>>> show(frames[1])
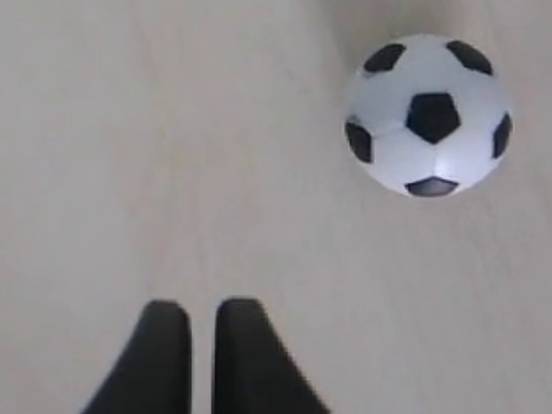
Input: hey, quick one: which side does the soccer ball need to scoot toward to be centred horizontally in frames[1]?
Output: Left
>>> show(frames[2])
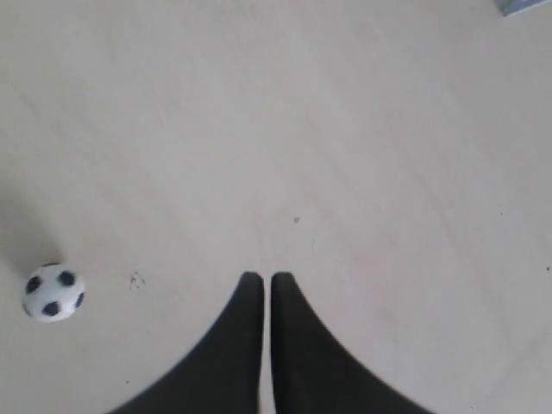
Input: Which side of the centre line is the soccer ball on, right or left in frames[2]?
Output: Left
